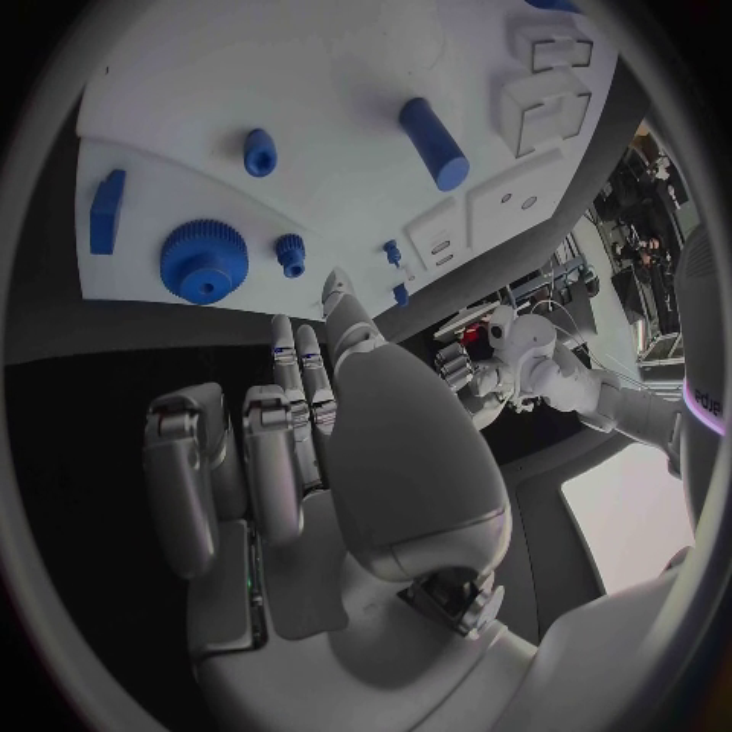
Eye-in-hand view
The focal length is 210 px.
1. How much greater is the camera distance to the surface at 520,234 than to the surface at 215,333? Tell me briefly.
Around 4.7 cm, I think.
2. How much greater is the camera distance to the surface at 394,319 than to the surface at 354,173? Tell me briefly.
Around 37.4 cm, I think.
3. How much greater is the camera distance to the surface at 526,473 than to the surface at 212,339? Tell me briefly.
Around 201.9 cm, I think.
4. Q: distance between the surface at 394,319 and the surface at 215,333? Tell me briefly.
Roughly 36.5 cm.
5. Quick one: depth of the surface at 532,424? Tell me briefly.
About 257.4 cm from the camera.
